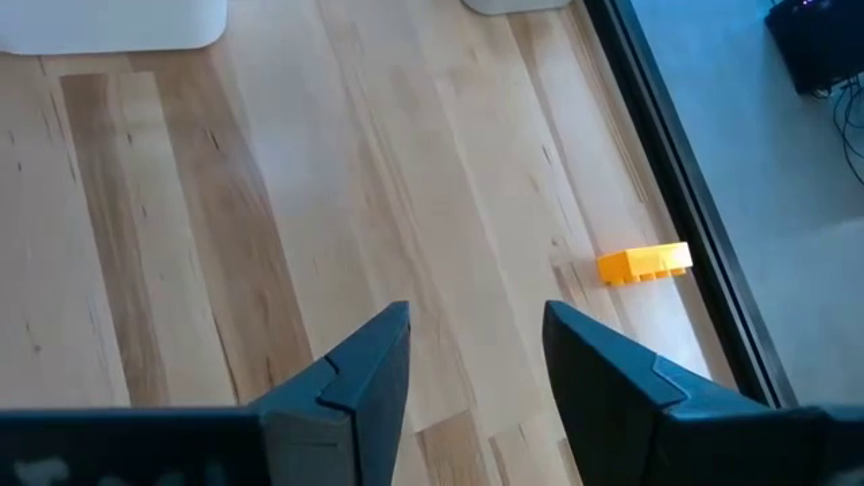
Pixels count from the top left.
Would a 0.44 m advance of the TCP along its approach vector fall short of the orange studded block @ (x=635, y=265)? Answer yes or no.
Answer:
no
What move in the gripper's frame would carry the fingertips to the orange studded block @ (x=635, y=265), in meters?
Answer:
Move the gripper 0.131 m to the right, 0.070 m down and 0.195 m forward.
